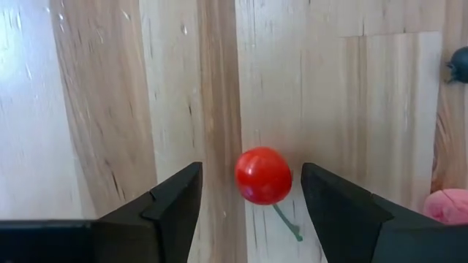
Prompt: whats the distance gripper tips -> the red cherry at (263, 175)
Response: 0.012 m

